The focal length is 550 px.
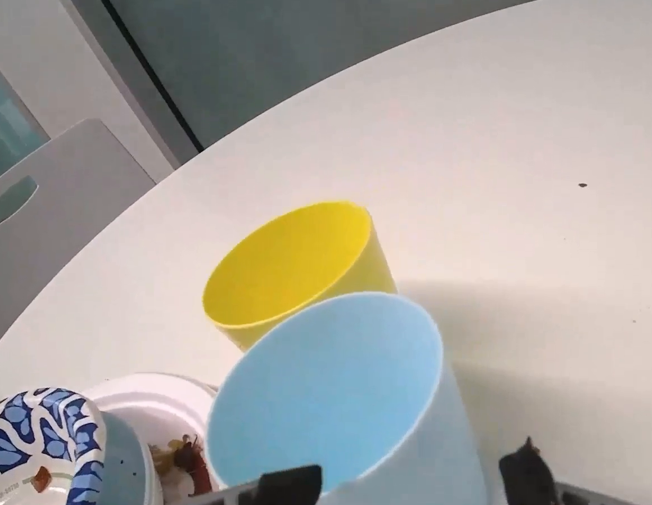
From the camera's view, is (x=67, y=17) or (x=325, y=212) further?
(x=67, y=17)

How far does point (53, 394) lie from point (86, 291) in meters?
0.275

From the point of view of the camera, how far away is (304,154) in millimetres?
556

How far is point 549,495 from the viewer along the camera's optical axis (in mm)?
94

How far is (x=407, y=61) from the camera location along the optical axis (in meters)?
0.637

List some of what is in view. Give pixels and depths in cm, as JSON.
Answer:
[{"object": "light-blue plastic cup", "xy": [360, 437], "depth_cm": 20.3}]

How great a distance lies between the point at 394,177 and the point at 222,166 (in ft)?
0.879

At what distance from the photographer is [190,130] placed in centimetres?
130.8

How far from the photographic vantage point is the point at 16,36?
4.215ft

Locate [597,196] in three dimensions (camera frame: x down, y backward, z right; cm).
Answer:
(-3.5, -29.7, 15.3)

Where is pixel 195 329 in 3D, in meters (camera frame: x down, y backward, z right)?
(0.052, -0.390, -0.092)

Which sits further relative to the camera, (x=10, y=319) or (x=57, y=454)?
(x=10, y=319)

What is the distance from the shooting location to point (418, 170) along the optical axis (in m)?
0.422

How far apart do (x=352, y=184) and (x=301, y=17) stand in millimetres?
603

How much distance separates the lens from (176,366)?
36.4 cm

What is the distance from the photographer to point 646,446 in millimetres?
173

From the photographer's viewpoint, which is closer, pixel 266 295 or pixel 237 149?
pixel 266 295

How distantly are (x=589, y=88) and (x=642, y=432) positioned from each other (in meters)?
0.308
